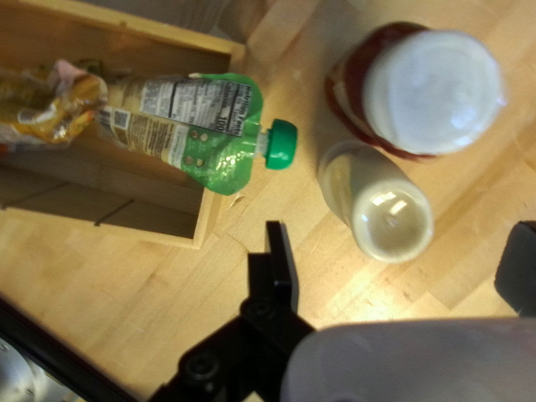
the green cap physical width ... 1.7 cm.
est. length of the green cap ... 3.1 cm.
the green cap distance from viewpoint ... 24.2 cm.
